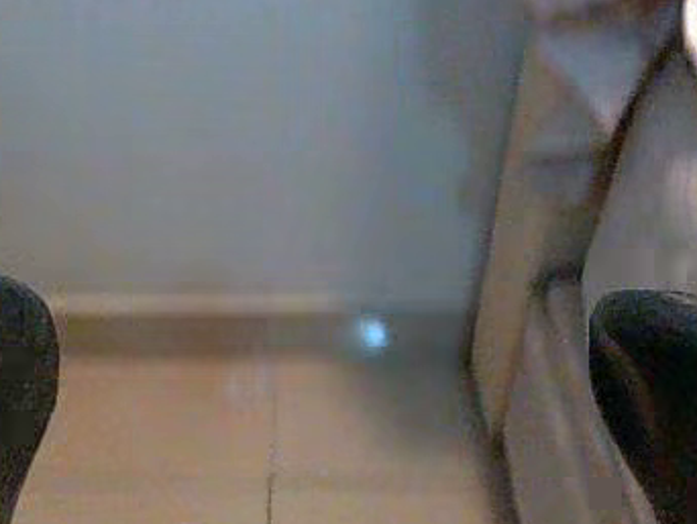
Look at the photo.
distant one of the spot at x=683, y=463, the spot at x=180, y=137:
the spot at x=180, y=137
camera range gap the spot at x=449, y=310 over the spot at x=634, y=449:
883 mm
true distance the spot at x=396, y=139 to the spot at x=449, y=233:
131 mm
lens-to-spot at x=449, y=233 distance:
906 mm
